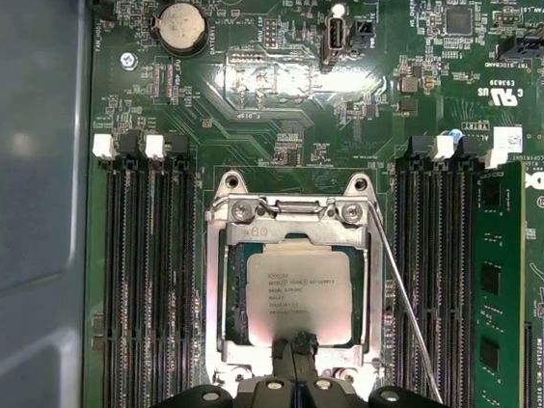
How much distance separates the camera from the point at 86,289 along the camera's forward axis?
164 millimetres

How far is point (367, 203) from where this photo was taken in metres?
0.164

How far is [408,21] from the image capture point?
6.75 inches

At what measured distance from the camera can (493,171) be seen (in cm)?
15.3

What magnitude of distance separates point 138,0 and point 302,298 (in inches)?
5.87

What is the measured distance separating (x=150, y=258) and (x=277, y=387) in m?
0.081

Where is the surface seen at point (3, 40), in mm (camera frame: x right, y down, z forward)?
(-82, -50, 113)

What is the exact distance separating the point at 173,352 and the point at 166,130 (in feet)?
0.317

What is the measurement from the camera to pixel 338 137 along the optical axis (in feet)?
0.556

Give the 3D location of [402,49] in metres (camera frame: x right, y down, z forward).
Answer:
(0.059, -0.069, 0.171)

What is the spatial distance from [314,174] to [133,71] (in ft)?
0.302

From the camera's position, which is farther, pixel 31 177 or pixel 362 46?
pixel 362 46

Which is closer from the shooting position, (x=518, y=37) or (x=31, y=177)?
(x=31, y=177)

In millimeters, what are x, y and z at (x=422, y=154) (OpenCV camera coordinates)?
(61, -20, 154)

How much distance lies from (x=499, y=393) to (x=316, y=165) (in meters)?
0.115

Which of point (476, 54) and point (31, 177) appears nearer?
point (31, 177)

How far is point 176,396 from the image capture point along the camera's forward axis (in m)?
0.100

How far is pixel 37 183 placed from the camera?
0.132 meters

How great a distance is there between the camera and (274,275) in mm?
159

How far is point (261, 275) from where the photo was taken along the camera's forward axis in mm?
159

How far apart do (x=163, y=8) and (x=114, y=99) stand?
0.045m
